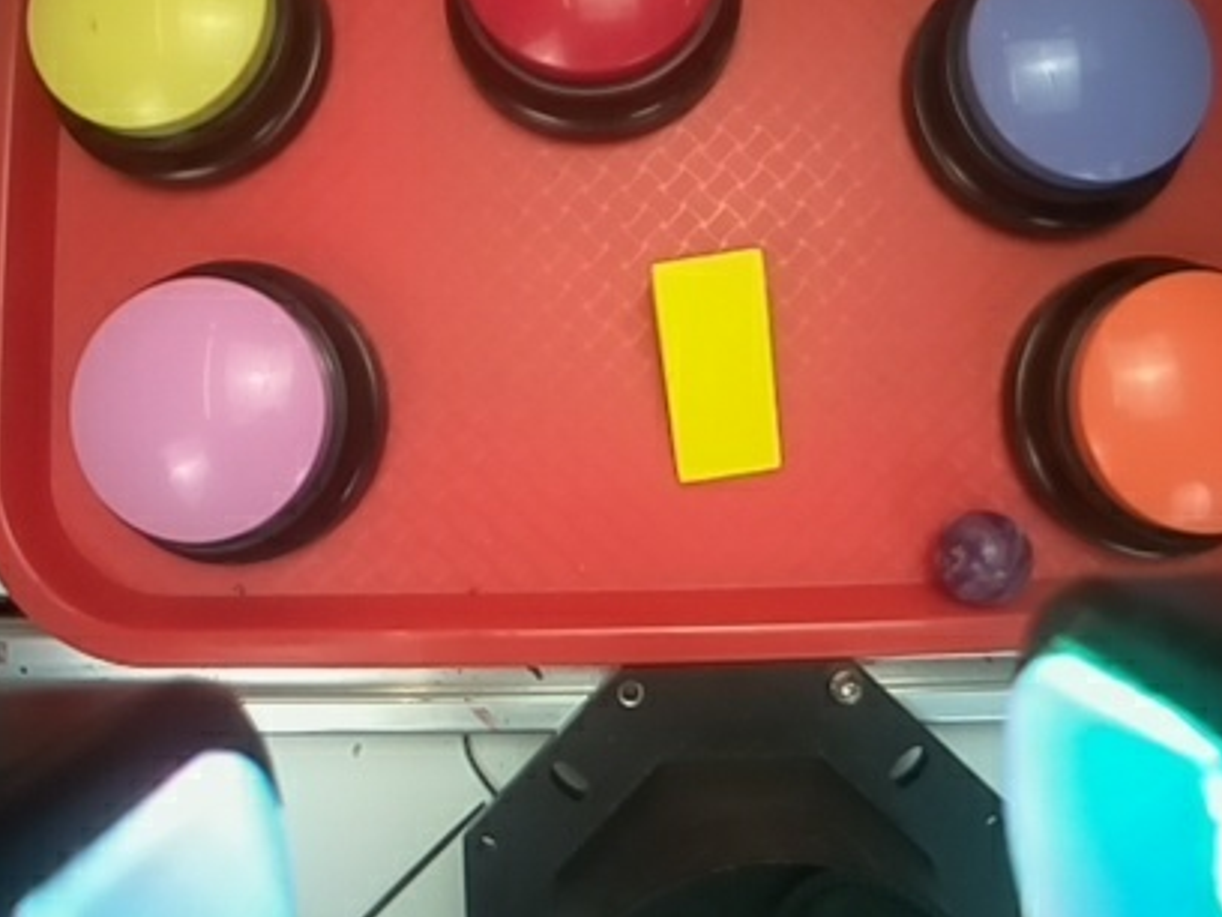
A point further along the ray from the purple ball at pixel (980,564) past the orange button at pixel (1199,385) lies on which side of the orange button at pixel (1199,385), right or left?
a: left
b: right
b
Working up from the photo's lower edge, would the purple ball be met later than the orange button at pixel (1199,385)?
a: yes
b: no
b
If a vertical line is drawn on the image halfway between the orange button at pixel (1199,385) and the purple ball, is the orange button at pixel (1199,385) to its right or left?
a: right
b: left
a
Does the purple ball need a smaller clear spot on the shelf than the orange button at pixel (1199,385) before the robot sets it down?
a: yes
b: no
a
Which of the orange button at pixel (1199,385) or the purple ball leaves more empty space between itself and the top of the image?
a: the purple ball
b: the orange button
a
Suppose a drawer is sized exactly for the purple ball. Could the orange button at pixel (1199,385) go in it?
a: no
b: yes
a
